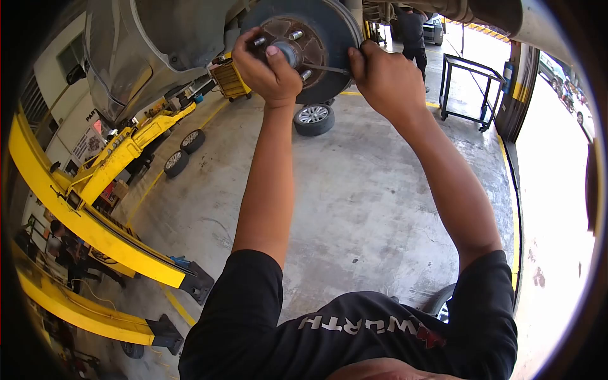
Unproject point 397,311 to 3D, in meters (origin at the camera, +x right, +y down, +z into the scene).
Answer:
(0.170, 0.227, 0.270)

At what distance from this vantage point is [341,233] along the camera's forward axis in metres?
1.620

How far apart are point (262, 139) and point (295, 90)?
98mm

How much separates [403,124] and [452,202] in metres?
0.137

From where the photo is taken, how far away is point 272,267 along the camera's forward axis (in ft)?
0.917

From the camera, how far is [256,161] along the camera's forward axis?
32.2 centimetres

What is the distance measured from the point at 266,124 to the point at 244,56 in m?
0.127

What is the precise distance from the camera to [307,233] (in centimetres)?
170.9

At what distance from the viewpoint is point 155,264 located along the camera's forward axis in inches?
40.80

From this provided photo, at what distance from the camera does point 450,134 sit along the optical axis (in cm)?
181.5

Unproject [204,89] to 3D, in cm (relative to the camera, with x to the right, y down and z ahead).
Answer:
(-303.5, -296.6, 482.6)

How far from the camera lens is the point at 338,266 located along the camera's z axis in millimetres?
1442

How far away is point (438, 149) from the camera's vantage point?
21.1cm

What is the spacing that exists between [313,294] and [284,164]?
136.7 centimetres

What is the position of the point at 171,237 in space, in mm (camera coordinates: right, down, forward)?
(-1600, 611, 1890)

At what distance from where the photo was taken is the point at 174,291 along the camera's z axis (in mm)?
1451
